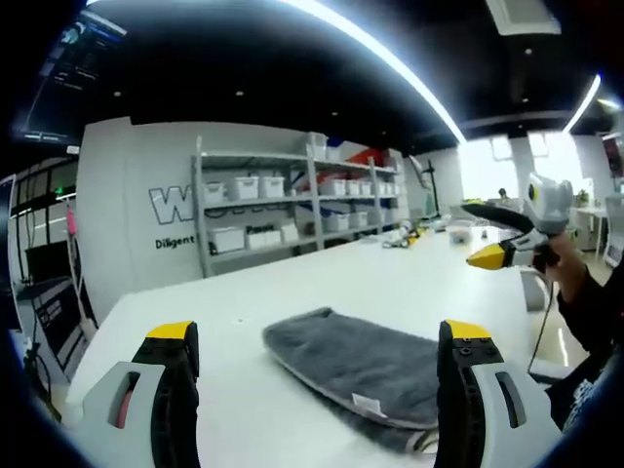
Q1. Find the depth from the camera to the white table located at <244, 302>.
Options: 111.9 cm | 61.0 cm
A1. 61.0 cm

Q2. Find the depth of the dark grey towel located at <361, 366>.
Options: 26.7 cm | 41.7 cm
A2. 26.7 cm

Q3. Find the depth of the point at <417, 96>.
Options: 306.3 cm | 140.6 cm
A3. 306.3 cm

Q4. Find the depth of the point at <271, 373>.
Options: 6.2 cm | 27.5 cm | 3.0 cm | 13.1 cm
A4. 27.5 cm

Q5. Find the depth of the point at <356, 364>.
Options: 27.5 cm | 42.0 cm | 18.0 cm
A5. 27.5 cm

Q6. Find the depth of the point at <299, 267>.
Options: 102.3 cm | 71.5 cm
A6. 102.3 cm

